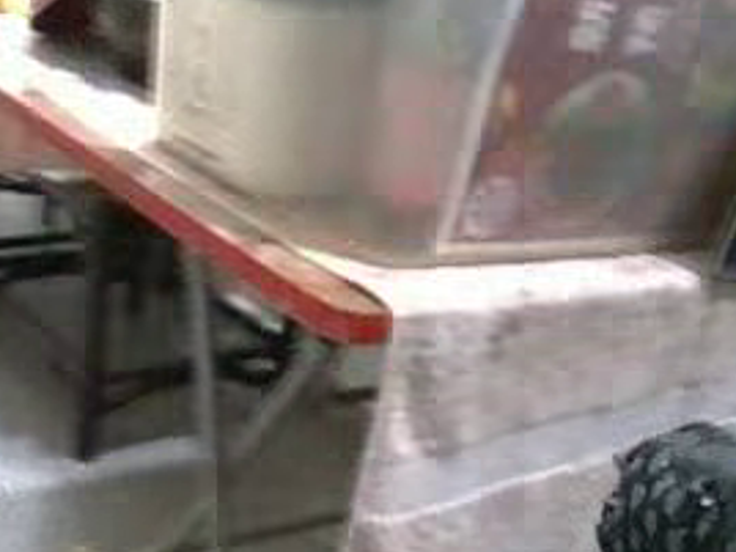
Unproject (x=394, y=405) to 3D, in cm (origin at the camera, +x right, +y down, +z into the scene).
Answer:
(1.4, 7.0, 61.4)

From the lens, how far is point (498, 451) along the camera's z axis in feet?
2.25

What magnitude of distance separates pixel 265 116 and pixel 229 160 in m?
0.04

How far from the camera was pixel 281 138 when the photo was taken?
0.71 metres

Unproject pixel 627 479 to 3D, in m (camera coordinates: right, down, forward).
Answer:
(0.022, 0.018, 0.101)

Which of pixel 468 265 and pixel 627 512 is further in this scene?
pixel 468 265

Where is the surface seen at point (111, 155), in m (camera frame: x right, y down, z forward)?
(-0.179, -0.085, 0.787)

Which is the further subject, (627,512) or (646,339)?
(646,339)

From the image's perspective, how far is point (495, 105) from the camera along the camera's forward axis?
24.58 inches

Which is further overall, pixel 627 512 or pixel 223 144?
pixel 223 144

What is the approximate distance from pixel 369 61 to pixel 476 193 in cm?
10.3

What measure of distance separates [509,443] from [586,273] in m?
0.11

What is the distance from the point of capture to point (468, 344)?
24.68 inches

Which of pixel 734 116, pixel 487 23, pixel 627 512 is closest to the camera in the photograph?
pixel 627 512

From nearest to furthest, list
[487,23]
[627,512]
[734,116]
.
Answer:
[627,512], [487,23], [734,116]

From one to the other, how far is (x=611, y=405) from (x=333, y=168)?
0.743 ft

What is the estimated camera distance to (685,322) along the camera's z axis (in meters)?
0.74

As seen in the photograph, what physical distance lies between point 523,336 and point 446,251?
0.06 m

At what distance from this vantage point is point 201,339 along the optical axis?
1136 mm

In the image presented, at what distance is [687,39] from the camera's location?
2.230 ft

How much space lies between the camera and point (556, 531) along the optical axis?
75.6 cm

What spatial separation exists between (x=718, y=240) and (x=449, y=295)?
20.5 centimetres

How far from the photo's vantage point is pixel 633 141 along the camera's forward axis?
2.289ft
